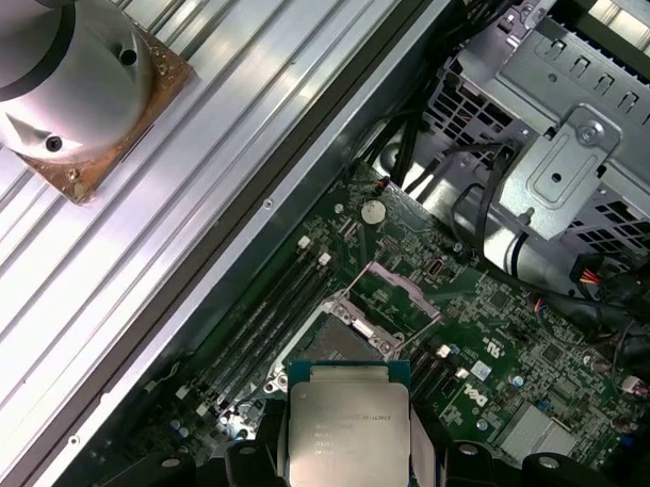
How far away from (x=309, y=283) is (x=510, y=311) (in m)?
0.163

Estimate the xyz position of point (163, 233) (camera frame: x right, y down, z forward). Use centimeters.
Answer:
(-14.1, -0.8, 36.8)

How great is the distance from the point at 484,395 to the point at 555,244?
0.459 ft

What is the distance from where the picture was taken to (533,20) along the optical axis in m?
0.210

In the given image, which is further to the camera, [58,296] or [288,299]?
[58,296]

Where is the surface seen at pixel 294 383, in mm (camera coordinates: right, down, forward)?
(-11, 49, 147)

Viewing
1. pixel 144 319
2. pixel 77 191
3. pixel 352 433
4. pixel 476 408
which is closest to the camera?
pixel 352 433

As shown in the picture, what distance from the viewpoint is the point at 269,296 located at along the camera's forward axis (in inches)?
13.32

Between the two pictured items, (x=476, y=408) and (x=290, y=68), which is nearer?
(x=476, y=408)

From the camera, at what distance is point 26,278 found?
36.7 cm

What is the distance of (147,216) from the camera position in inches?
14.57

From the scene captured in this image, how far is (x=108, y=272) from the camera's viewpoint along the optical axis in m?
0.366

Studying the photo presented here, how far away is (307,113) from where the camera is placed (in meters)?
0.198

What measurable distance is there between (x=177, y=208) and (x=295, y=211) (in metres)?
0.127

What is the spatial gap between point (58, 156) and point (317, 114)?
0.262 m

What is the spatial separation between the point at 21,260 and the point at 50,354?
0.087 m

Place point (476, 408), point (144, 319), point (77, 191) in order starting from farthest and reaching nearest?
point (77, 191)
point (476, 408)
point (144, 319)

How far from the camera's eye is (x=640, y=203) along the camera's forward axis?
10.34 inches

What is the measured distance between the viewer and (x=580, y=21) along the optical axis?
27.0 centimetres

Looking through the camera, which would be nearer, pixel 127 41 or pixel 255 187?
pixel 255 187

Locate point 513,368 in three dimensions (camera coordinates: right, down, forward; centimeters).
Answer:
(14.9, 9.9, 33.2)

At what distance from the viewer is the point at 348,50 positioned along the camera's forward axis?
0.379 m

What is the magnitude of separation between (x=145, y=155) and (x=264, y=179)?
0.228m
